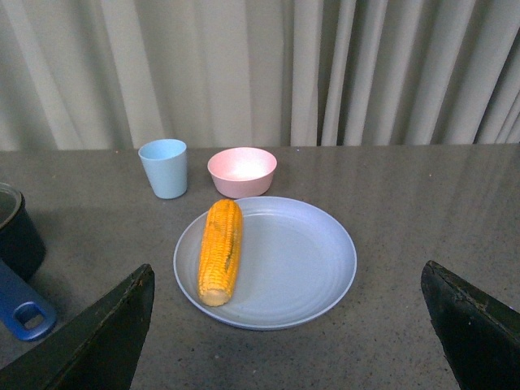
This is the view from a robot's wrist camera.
Give the lateral move that would center the gripper on the plate at (298, 260). Use inches.
Right 1.6 inches.
please estimate depth for the pale blue cup at (174, 162)
Use inches.
Roughly 19.9 inches.
Do we move right or left to line up with the corn at (219, 262)?
Left.
How far must I translate sideways so my jaws align with the pale blue cup at (174, 162) (inches)?
Left 5.7 inches.
how far ahead along the gripper direction is the plate at (298, 260)
Use inches.
Roughly 9.7 inches.
Moving forward 4 inches along where it's aimed, does the hand stay short of the corn at (219, 262)? (Y/N)
Y.
